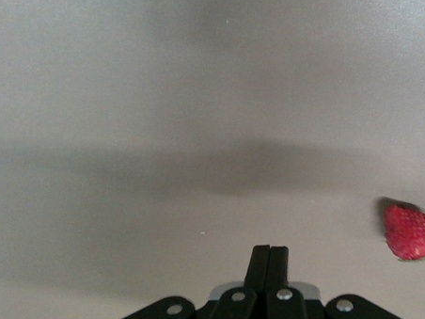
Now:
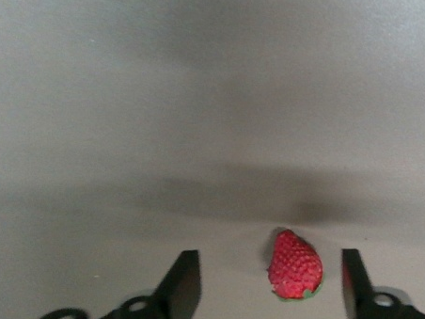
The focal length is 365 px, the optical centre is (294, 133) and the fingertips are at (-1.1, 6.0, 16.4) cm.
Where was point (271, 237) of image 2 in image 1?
[374, 205]
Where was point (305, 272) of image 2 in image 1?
[421, 236]
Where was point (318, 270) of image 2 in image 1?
out of view
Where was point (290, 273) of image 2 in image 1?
[407, 237]
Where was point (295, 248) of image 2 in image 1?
[407, 217]
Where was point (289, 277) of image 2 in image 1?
[407, 240]
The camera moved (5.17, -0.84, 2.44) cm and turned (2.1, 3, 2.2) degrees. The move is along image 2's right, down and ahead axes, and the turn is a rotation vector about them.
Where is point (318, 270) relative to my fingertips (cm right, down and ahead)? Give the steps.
In image 1: out of view, so can't triangulate
Depth by eye ≈ 20.0 cm
Right of the camera = (x - centre x) · depth / focal length = (318 - 294) · 20.0 / 365 = 1.3 cm
Down from the camera = (y - centre y) · depth / focal length = (270 - 133) · 20.0 / 365 = 7.5 cm
Offset = (right, down, depth) - fingertips = (1.3, 7.5, 20.0) - (-1.1, 6.0, 16.4) = (2.4, 1.5, 3.6) cm
Between the fingers? no
